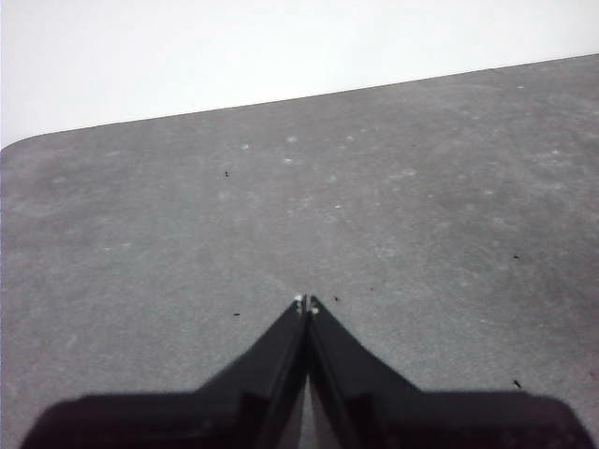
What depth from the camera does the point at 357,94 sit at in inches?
29.55

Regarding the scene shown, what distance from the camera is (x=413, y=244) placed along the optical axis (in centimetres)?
35.7

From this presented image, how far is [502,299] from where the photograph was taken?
29.5cm

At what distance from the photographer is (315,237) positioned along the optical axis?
38.0 cm

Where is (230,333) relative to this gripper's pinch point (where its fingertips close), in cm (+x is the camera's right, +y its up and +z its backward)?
(-5.1, -4.7, -15.7)

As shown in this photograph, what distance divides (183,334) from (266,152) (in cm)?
31.7

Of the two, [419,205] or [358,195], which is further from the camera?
[358,195]

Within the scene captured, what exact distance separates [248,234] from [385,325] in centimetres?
16.3

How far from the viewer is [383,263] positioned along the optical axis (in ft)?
1.115

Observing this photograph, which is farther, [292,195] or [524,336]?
[292,195]

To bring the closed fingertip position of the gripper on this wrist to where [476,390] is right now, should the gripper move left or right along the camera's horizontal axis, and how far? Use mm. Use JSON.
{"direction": "right", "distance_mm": 95}

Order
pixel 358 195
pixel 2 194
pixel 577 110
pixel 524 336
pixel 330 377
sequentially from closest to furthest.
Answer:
pixel 330 377
pixel 524 336
pixel 358 195
pixel 2 194
pixel 577 110

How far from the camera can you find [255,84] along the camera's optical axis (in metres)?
0.732

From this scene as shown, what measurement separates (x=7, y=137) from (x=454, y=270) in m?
0.720

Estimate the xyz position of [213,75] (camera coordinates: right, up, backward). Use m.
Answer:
(-0.154, 0.249, -0.708)

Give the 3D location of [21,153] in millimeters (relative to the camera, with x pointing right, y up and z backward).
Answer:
(-425, 106, -636)

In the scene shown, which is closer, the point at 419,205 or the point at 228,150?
the point at 419,205

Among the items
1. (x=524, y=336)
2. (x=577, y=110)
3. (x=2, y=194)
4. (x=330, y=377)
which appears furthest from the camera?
(x=577, y=110)

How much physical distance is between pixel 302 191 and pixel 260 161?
0.104 m

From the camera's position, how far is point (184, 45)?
675 mm

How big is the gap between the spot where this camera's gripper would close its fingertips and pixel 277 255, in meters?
0.229

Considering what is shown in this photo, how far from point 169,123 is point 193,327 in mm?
492

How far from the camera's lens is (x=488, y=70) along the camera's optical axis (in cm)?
80.8

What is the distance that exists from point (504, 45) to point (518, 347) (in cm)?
71.4

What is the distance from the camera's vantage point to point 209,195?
0.466 metres

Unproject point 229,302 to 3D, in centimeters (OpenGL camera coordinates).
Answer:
(-5.7, -5.8, -31.6)

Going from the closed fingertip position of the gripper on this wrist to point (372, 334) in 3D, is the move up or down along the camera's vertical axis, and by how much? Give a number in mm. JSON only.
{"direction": "down", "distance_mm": 45}
